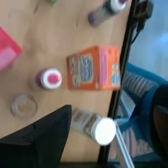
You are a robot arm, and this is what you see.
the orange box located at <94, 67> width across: 7.1 cm
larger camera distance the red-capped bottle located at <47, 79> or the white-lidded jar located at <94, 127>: the white-lidded jar
